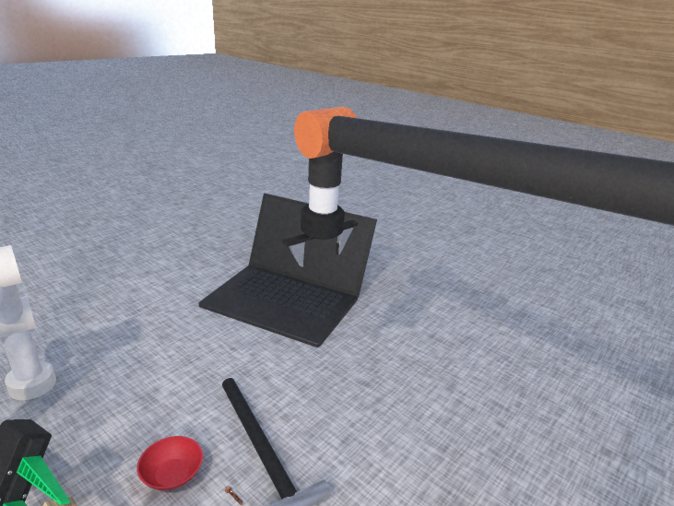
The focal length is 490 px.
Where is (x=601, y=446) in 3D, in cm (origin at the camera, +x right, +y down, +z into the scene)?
(47.1, 34.5, 86.2)

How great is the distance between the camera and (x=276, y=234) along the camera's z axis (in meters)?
1.32

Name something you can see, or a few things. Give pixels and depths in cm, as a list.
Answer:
- bowl (170, 463): 78.6 cm
- laptop (289, 286): 125.9 cm
- hammer (273, 467): 76.4 cm

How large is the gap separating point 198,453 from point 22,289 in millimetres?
729

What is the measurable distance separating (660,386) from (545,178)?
843mm

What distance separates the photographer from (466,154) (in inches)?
18.76

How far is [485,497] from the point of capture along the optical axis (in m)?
0.76

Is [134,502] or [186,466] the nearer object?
[134,502]

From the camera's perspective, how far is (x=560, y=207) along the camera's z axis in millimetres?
1884

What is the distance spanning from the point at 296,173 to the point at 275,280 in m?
0.89

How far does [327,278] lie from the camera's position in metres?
1.26

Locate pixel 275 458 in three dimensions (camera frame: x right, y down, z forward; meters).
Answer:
(-0.099, 0.328, 0.779)

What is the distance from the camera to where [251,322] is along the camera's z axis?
1.12 meters

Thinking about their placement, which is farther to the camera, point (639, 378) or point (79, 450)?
point (639, 378)

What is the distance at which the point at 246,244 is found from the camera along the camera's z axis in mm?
1478

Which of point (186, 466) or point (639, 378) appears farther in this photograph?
point (639, 378)

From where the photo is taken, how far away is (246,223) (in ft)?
5.28

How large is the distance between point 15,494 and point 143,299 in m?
0.62
